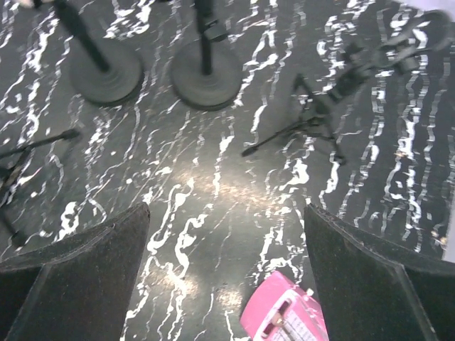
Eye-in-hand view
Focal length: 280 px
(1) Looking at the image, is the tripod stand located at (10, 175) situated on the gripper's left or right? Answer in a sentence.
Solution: The lateral correction needed for the tripod stand located at (10, 175) is to the left.
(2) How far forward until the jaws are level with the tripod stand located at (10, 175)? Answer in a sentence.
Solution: The forward offset of the tripod stand located at (10, 175) from the gripper's fingertips along the approach axis is 17.3 cm.
